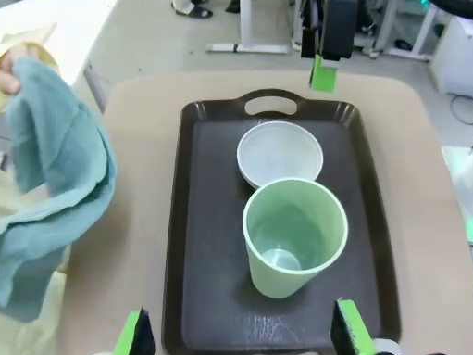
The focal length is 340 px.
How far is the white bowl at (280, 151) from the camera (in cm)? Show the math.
Actual size ~ 11.5 cm
Edge pixels: (237, 158), (320, 146)
Apparent size = sqrt((320 - 237)**2 + (158 - 146)**2) = 84 px
Distance = focal length * actual size / apparent size = 340 * 11.5 / 84 = 46.5 cm
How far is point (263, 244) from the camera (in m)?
0.400
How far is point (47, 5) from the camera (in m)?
0.849
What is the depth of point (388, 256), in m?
0.397
